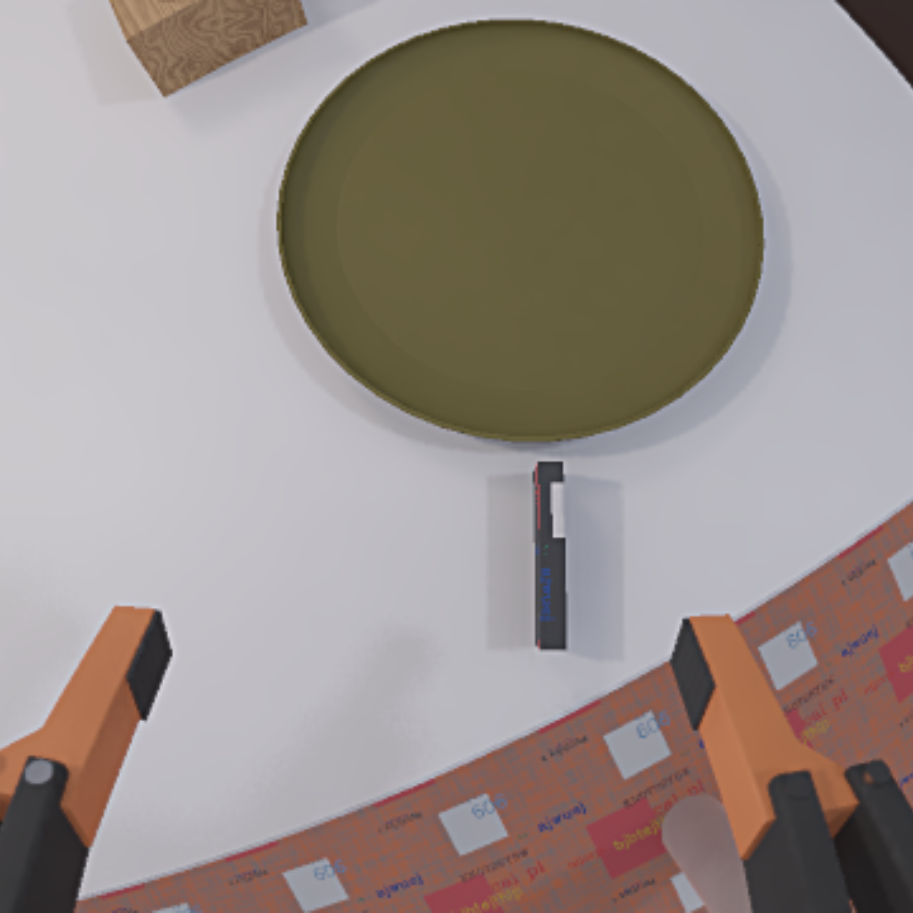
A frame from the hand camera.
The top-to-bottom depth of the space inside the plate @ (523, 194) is 11 millimeters.
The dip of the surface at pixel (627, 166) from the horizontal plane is 0 deg.
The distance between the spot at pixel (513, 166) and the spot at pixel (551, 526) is 130 millimeters.
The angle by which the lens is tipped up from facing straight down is 10 deg.
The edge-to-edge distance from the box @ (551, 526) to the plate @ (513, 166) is 7 millimeters.
